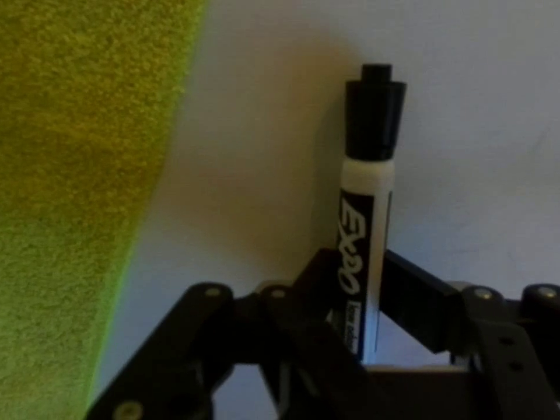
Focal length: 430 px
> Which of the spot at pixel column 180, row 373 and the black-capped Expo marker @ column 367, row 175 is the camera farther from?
Looks like the black-capped Expo marker @ column 367, row 175.
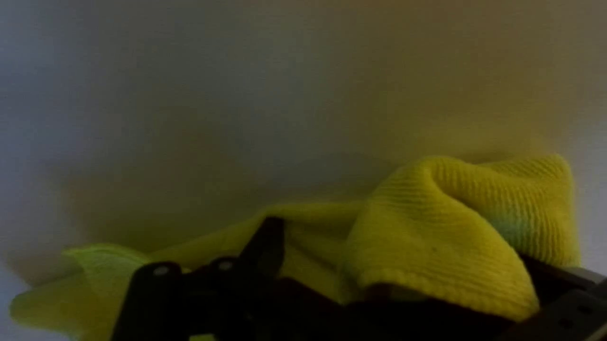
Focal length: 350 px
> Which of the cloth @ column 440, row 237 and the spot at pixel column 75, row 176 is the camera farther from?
Looks like the spot at pixel column 75, row 176.
